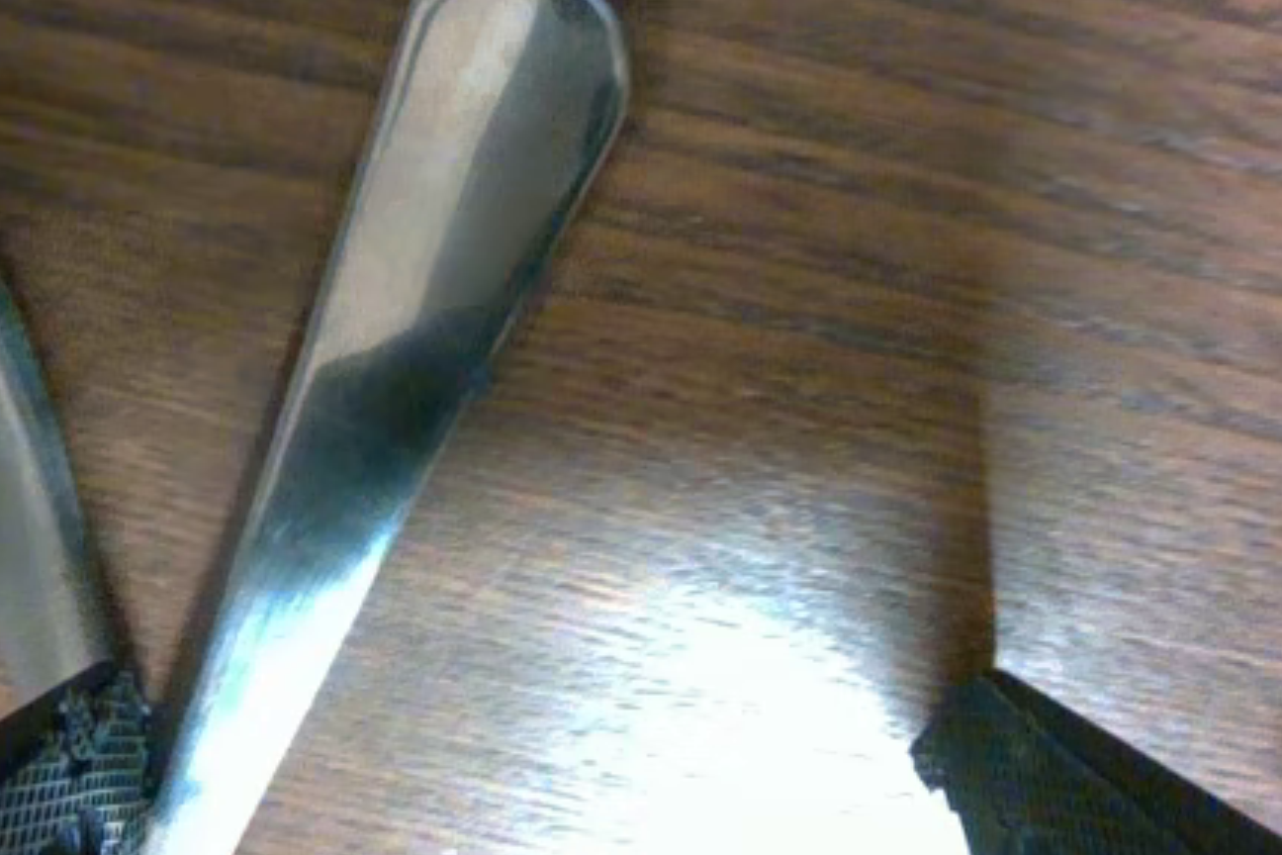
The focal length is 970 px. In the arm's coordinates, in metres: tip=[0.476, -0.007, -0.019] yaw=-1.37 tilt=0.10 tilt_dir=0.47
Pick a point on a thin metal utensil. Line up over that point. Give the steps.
Thin metal utensil: pixel (508, 81)
Where the gripper would land: (542, 699)
Error right in the image ≈ -0.002 m
Error up in the image ≈ 0.060 m
Image right, in the arm's axes = (cos(yaw), sin(yaw)) = (cos(-1.37), sin(-1.37)) = (0.199, -0.980)
Image up, in the arm's axes = (-sin(yaw), cos(yaw)) = (0.980, 0.199)
Move = error right × image right + error up × image up = -0.002 × (0.199, -0.980) + 0.060 × (0.980, 0.199) = (0.058, 0.014) m
New position = tip + move = (0.476, -0.007) + (0.058, 0.014) = (0.534, 0.007) m
Distance to move = √(0.058² + 0.014²) = 0.060 m
Lined up already (within 0.02 m)? 0.060 ≥ 0.02, so no
